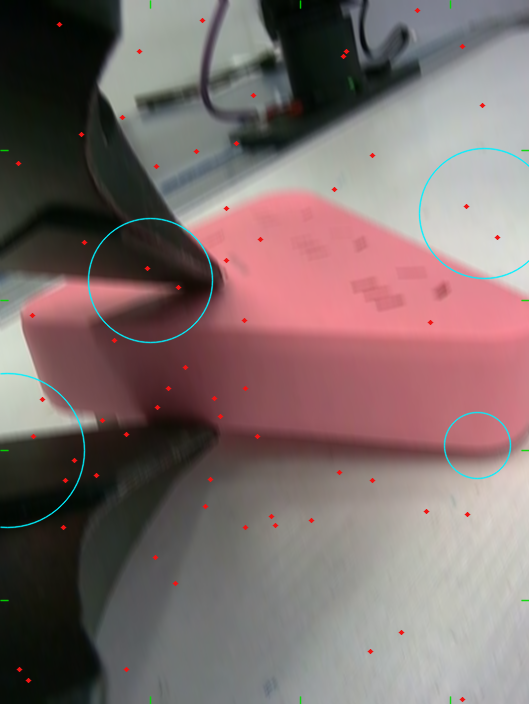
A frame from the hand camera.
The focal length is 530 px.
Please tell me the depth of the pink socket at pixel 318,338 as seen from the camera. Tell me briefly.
About 0.115 m from the camera.
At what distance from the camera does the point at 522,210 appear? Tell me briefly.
0.219 m or so.
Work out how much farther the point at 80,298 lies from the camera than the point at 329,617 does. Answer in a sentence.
The point at 80,298 is 0.049 m farther back.
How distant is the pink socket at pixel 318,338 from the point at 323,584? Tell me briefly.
Roughly 0.052 m.
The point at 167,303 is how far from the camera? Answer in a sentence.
I'd say 0.139 m.
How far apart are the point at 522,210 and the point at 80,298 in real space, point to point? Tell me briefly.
Straight line: 0.180 m.
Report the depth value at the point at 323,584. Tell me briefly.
Around 0.108 m.
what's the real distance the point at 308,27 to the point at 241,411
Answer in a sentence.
It comes to 0.403 m.
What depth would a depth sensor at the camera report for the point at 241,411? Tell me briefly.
0.129 m.
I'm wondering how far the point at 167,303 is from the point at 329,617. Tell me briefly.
Roughly 0.083 m.
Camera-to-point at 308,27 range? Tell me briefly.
0.422 m from the camera.
